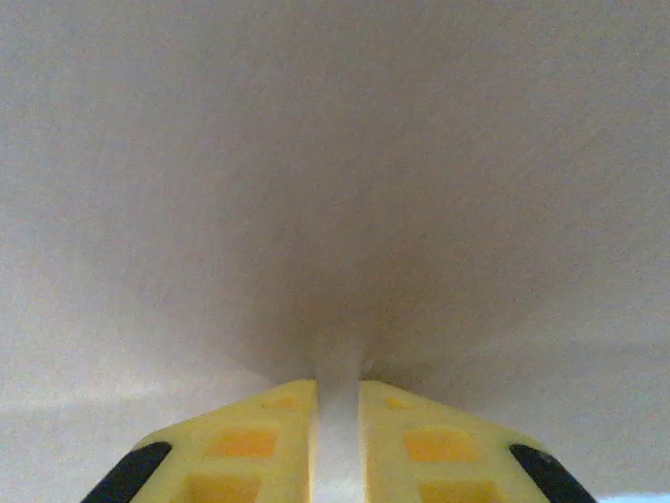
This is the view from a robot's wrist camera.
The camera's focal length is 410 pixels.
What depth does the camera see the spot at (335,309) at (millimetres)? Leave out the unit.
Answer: 85
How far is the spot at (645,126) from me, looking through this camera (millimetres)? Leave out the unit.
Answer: 65
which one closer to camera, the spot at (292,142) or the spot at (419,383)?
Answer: spot at (292,142)
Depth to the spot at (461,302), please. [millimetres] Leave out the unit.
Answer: 83
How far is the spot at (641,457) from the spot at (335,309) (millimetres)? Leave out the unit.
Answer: 83
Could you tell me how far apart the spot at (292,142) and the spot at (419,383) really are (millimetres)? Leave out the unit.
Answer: 60
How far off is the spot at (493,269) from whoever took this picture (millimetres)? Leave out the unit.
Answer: 79
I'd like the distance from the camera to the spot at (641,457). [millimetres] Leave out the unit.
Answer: 99
